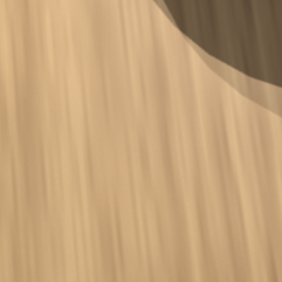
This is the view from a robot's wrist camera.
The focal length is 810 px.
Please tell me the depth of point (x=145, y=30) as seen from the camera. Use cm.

29.4 centimeters

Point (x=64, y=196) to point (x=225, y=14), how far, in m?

0.084 meters

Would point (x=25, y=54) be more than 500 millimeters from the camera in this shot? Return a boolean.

false

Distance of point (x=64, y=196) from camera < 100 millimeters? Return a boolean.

false

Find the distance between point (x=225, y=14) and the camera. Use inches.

11.3 inches

